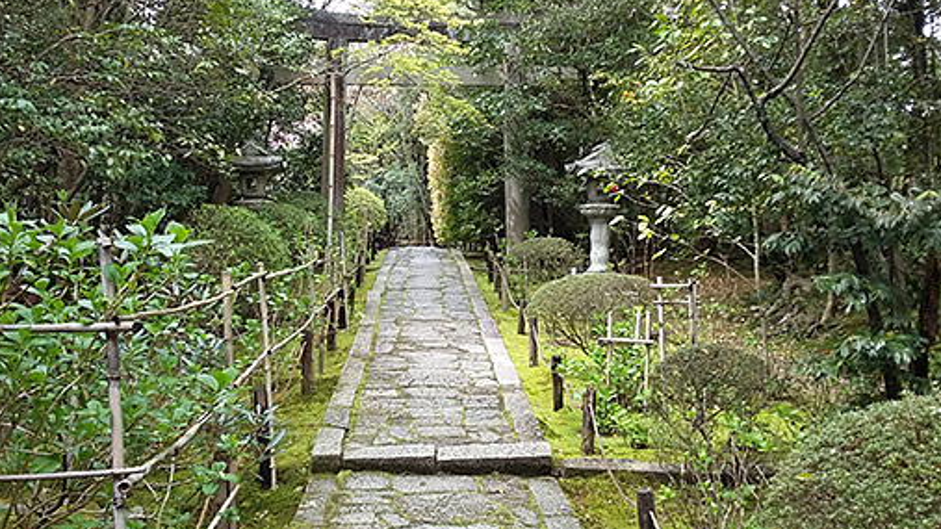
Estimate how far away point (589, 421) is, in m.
4.461
